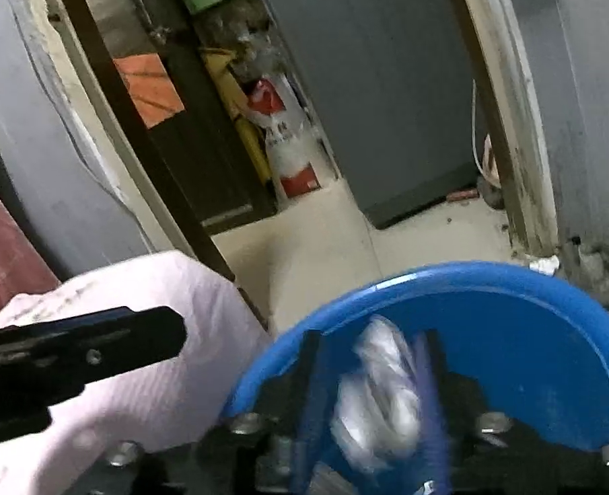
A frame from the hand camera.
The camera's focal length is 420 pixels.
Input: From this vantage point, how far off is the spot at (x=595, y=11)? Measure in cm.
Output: It's about 42.2cm away.
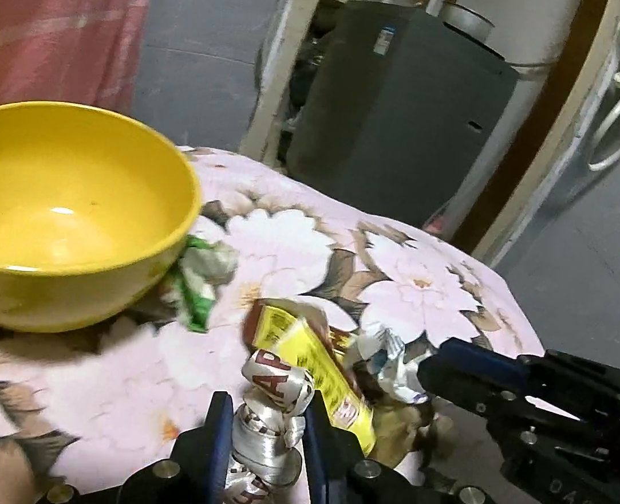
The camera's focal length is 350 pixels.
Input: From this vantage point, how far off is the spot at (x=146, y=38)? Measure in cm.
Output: It's about 42.9cm away.
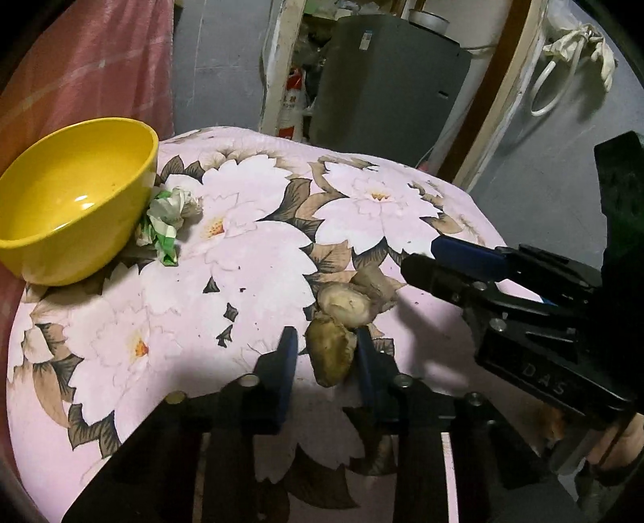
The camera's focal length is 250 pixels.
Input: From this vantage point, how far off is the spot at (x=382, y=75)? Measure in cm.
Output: It's about 70.8cm away.
